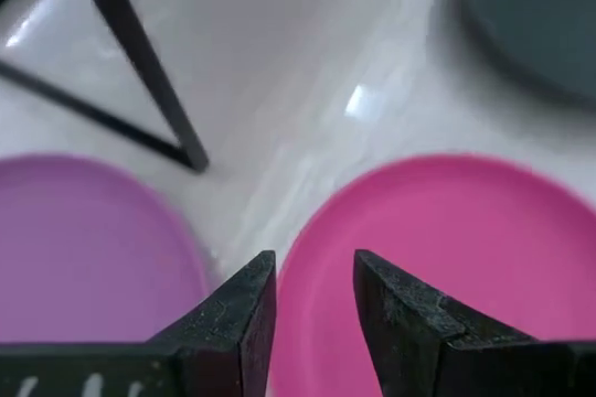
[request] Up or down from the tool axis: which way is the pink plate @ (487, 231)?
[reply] Down.
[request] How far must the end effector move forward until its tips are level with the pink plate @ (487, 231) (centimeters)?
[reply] Around 10.8cm.
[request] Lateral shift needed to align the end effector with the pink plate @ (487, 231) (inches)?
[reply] Right by 4.5in.
